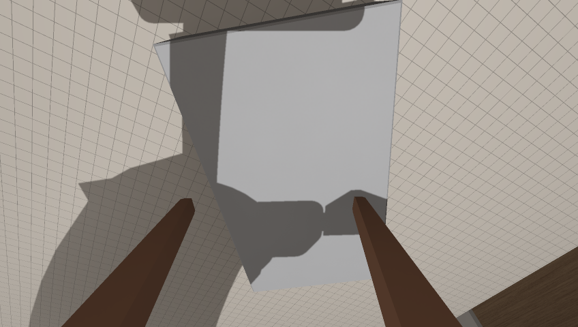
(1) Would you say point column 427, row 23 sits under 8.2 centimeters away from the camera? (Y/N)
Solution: N
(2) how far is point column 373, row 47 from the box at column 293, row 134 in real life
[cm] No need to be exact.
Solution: 4 centimeters
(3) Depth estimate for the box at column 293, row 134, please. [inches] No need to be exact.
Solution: 4 inches
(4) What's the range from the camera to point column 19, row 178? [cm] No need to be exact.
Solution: 15 centimeters
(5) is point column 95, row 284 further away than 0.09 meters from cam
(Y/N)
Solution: Y
